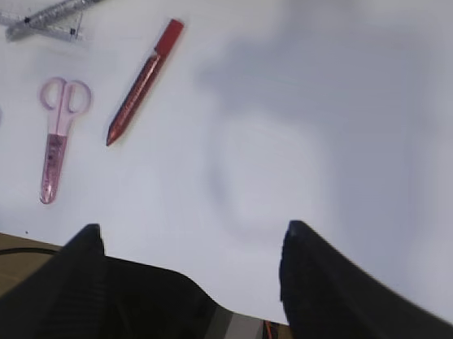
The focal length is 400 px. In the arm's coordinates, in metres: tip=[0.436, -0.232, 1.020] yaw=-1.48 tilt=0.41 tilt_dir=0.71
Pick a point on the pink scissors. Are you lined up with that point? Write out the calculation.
Pink scissors: at (58, 91)
Where the gripper would land: (251, 154)
Gap right in the image ≈ -0.186 m
Gap up in the image ≈ 0.056 m
Image right, in the arm's axes = (cos(yaw), sin(yaw)) = (cos(-1.48), sin(-1.48)) = (0.091, -0.996)
Image up, in the arm's axes = (-sin(yaw), cos(yaw)) = (0.996, 0.091)
Move = gap right × image right + gap up × image up = -0.186 × (0.091, -0.996) + 0.056 × (0.996, 0.091) = (0.039, 0.190) m
New position = tip + move = (0.436, -0.232) + (0.039, 0.190) = (0.475, -0.042) m
Distance to move = √(0.039² + 0.190²) = 0.194 m
Lined up (within 0.02 m)? 0.194 ≥ 0.02, so no
